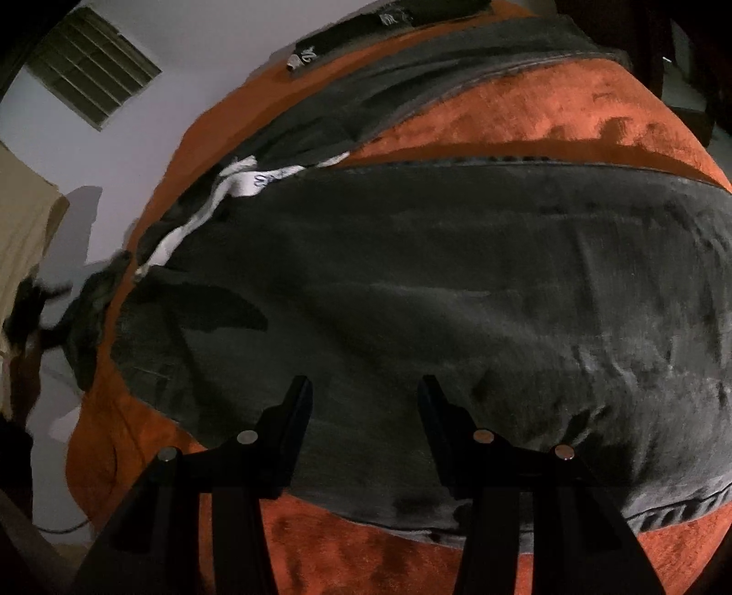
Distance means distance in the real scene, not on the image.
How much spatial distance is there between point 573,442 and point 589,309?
7.2 cm

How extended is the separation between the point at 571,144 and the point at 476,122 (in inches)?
3.74

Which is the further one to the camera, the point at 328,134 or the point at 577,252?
the point at 328,134

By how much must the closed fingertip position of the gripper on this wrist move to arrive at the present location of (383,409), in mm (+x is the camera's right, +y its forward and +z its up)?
(10, 25, -21)

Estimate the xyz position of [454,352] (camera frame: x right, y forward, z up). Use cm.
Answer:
(5.0, 14.8, -2.4)

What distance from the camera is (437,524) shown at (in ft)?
0.366

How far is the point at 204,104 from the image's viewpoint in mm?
1077

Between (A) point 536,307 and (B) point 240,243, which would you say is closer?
(A) point 536,307

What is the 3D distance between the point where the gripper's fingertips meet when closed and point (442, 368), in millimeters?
46

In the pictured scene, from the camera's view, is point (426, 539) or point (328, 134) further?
point (328, 134)

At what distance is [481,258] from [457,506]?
0.143 m

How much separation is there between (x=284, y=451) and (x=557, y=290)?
0.509 feet

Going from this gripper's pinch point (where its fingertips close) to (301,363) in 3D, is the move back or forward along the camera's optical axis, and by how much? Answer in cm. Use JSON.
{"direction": "forward", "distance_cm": 5.8}

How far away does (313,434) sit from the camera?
162mm

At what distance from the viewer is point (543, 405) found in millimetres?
114

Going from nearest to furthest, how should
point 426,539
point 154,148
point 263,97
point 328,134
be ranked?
1. point 426,539
2. point 328,134
3. point 263,97
4. point 154,148

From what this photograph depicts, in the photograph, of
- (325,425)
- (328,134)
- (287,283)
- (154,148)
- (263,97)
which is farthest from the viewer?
(154,148)

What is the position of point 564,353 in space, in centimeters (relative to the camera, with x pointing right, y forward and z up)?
(10.5, 11.9, -2.3)

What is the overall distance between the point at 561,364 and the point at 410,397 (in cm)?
8.6

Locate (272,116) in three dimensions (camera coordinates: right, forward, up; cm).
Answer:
(-19.1, 46.6, 40.3)

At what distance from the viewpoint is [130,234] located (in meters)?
0.837

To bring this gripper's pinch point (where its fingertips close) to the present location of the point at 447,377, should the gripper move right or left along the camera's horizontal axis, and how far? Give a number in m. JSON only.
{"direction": "right", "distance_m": 0.044}

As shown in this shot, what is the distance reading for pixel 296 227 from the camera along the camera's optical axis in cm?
24.3

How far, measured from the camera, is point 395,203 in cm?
20.6

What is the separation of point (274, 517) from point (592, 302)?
10.85 inches

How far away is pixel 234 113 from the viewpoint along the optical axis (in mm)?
678

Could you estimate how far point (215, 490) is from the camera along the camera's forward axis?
0.176ft
